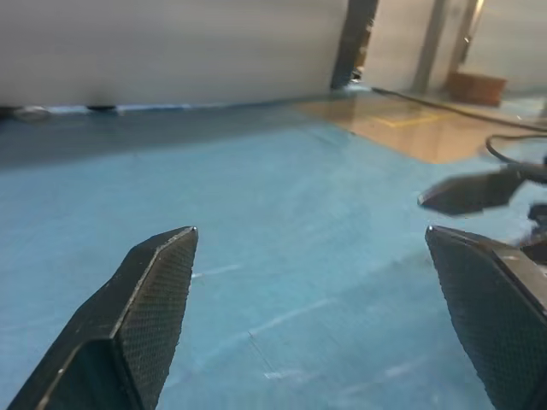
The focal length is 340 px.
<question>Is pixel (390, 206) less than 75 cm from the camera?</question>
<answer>yes</answer>
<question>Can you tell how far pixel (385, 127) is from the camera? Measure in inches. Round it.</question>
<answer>23 in</answer>
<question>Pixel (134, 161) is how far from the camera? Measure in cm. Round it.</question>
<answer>39 cm</answer>
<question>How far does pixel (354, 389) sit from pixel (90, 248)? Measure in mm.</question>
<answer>202 mm</answer>
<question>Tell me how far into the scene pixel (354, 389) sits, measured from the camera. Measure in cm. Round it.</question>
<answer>16 cm</answer>
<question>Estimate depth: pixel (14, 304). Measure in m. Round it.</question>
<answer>0.19 m</answer>
